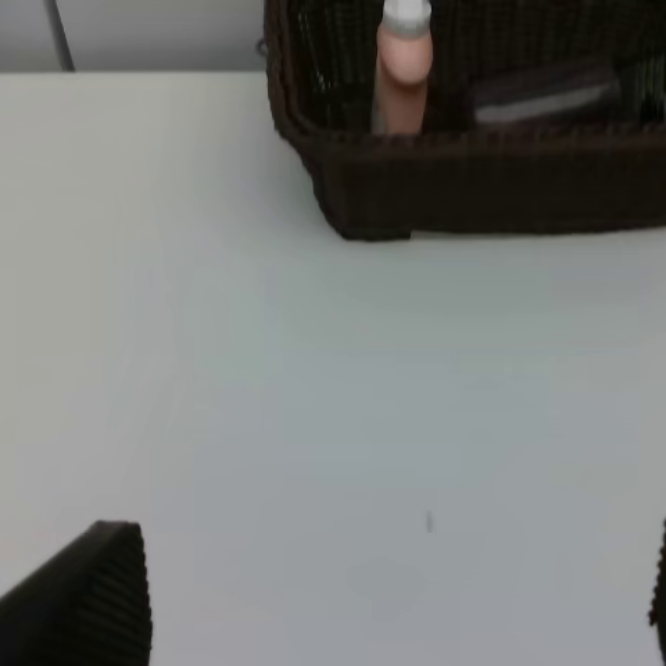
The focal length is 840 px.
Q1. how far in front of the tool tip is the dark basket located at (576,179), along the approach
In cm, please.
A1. 38.9 centimeters

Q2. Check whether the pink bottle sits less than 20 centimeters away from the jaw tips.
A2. No

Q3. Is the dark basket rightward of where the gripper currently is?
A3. Yes

